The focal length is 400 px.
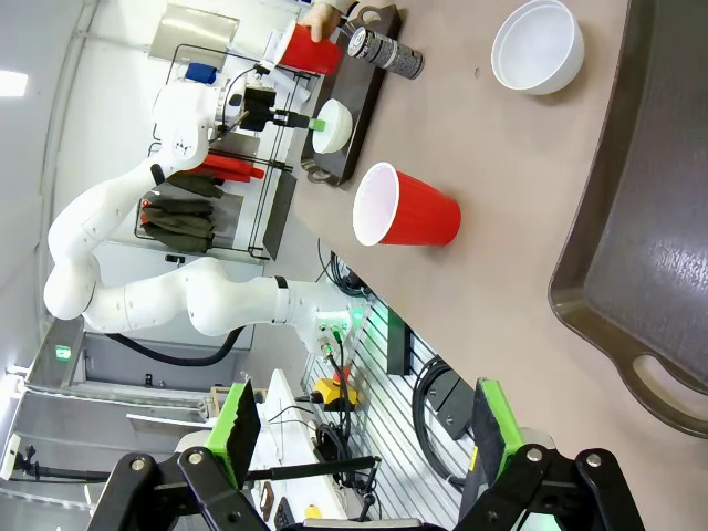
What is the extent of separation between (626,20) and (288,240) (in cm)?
342.6

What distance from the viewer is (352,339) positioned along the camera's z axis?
37.62 inches

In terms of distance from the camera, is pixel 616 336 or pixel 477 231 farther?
pixel 477 231

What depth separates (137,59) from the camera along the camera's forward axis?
294.2cm

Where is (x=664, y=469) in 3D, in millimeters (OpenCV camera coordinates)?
(232, 149, 216)

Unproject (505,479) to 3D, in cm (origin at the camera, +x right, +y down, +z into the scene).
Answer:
(3.4, 4.8, 8.2)

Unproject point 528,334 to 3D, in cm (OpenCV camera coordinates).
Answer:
(16.6, 6.0, 36.8)

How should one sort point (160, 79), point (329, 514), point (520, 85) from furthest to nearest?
point (160, 79), point (329, 514), point (520, 85)

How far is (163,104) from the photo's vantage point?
0.672 meters

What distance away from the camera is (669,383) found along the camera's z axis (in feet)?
0.751

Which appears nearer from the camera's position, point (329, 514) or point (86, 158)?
point (329, 514)

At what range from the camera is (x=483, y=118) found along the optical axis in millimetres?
456

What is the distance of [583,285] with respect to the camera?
31.7 cm

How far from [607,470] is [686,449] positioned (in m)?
0.232

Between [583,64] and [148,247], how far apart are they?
4127mm

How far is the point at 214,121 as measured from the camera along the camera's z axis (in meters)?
0.701

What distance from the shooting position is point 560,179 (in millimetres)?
352

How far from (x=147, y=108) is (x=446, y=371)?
12.047 ft

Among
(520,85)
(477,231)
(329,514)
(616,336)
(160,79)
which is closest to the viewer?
(616,336)

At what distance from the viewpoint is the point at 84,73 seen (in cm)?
280.6

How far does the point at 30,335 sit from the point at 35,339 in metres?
0.128

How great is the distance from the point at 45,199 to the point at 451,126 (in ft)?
12.679

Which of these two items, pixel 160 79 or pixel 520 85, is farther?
pixel 160 79
